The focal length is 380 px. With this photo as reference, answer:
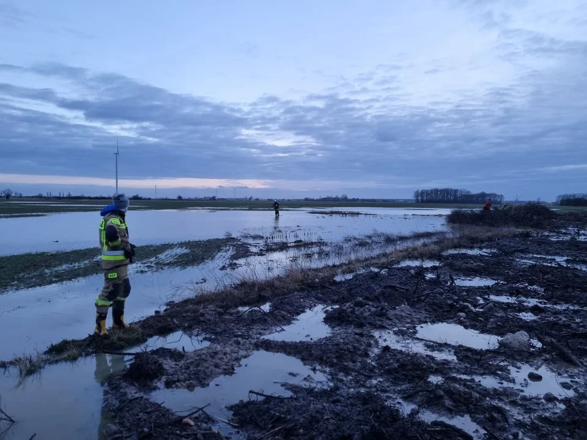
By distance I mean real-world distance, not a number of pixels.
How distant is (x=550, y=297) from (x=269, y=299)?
7.43m

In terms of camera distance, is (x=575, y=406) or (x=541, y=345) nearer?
(x=575, y=406)

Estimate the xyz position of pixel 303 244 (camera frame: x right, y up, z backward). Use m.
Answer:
(0.61, -1.46, -23.14)

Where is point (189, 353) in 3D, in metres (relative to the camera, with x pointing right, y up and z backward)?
(-1.77, -2.27, -6.53)

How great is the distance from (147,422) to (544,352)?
20.7 feet

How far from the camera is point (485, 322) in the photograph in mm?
8156

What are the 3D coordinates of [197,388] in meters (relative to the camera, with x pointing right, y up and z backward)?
(-1.36, -2.39, -5.45)

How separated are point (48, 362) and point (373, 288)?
7685 millimetres

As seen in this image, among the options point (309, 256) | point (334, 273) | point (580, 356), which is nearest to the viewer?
point (580, 356)

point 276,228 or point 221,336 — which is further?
point 276,228

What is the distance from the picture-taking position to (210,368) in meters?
5.97

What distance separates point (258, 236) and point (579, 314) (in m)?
21.3

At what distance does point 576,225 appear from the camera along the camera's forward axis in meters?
36.9

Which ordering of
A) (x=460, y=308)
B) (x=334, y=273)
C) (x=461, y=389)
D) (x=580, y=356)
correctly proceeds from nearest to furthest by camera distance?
(x=461, y=389), (x=580, y=356), (x=460, y=308), (x=334, y=273)

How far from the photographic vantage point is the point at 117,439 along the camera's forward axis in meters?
4.24

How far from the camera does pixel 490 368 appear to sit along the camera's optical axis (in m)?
5.93

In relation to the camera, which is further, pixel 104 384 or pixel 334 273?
pixel 334 273

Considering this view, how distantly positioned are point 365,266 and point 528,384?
31.3 feet

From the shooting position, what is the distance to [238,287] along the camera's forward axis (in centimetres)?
1104

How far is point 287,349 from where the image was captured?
6.85 m

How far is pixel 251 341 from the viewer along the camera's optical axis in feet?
23.5

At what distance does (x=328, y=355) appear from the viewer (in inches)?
252

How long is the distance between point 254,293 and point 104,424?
6.05 m
